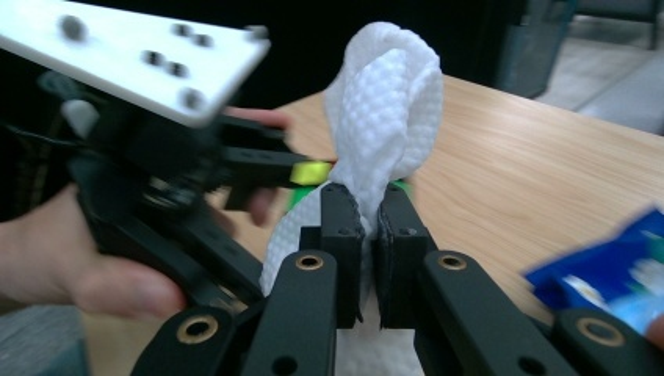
The photo places the white textured wipe at (390, 108) at a depth of 9.2cm.
The scene depth at point (293, 155) is 18.6cm.
Looking through the camera, point (594, 74) is about 209.6cm away.
Point (642, 54) lies at roughly 230.6cm from the camera.
Looking at point (625, 58) and point (116, 249), the one further back is point (625, 58).
